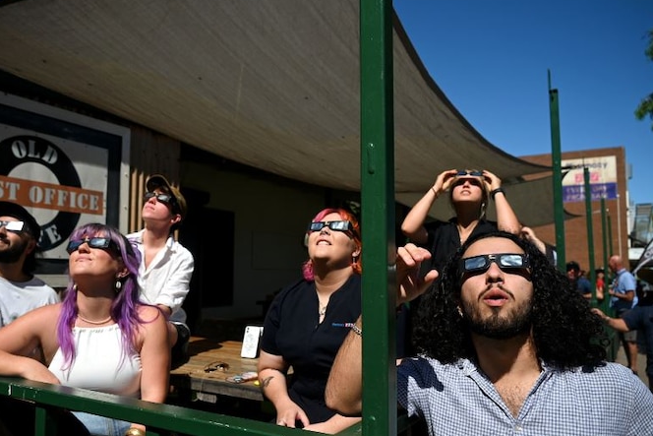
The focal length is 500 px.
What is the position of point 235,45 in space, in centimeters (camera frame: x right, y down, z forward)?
(-59, -112, 322)

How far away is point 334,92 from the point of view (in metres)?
3.90

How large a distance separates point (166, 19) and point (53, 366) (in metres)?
2.03

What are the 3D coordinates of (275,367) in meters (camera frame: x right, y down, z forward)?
(-0.22, 0.64, 2.10)

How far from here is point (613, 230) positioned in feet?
112

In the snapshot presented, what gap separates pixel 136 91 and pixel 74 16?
113cm

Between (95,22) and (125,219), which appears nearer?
(95,22)

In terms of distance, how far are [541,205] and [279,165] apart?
4553 mm

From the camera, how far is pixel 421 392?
1497mm

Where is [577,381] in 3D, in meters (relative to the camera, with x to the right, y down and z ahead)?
(0.71, 0.46, 1.45)

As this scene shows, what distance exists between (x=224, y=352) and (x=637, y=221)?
130 ft

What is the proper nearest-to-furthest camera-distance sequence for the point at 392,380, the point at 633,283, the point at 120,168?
the point at 392,380, the point at 120,168, the point at 633,283

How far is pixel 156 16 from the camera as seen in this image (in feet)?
9.43

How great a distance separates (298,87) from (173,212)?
1.44m

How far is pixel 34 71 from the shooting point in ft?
11.7

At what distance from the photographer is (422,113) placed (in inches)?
169

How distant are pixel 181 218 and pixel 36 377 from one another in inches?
66.7

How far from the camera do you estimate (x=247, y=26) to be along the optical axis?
3.03m

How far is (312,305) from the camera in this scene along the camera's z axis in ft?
6.93

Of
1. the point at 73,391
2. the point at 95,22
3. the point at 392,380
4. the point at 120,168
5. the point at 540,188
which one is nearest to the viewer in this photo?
the point at 392,380

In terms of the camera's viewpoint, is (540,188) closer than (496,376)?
No

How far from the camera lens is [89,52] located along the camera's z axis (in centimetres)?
325

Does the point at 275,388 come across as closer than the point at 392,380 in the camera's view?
No
